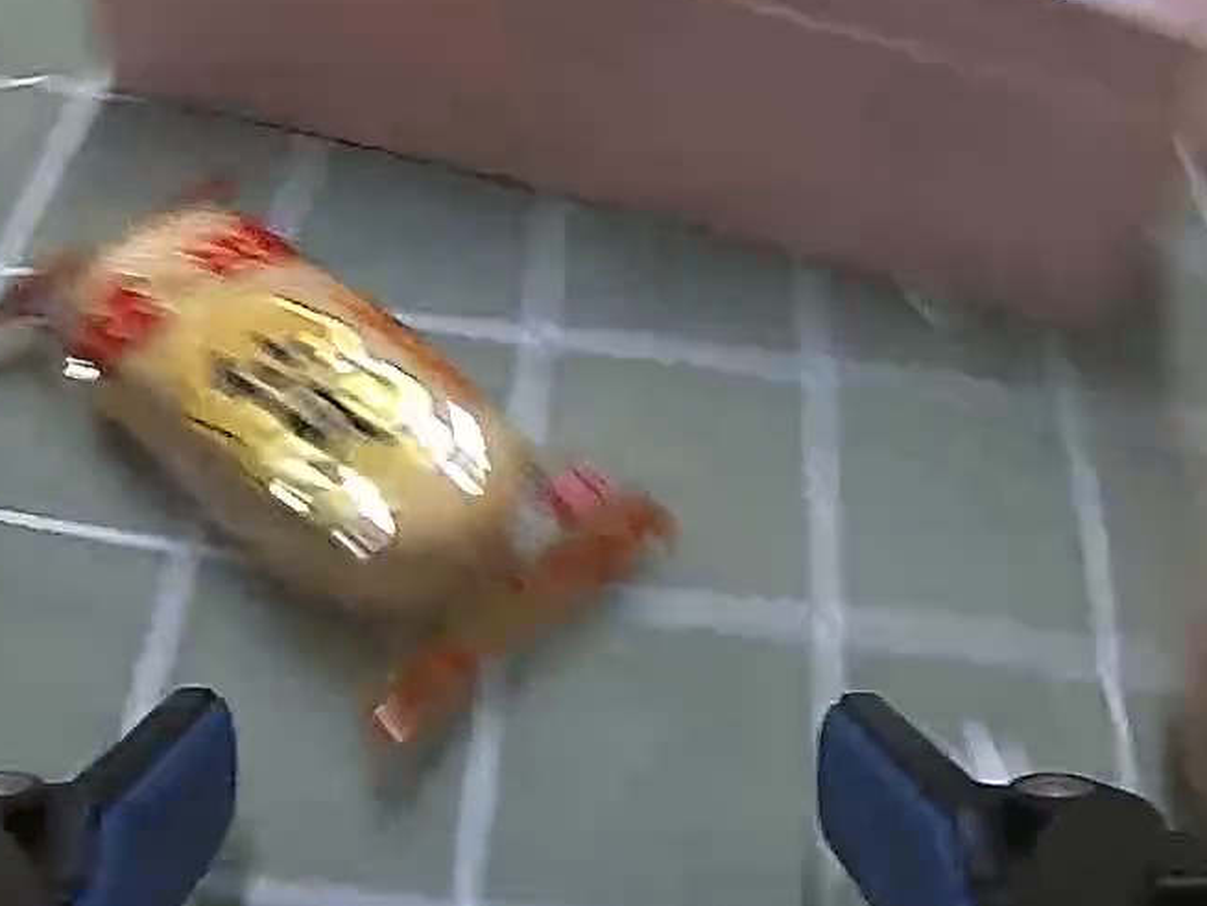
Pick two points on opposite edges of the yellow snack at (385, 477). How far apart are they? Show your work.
Actual size ≈ 8.5 cm
Opposite edges: (148, 222), (530, 633)
Size in the image = sqrt((530 - 148)^2 + (633 - 222)^2) = 561 px
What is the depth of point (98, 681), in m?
0.181
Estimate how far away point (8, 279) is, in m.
0.229
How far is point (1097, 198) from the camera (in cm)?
21.7
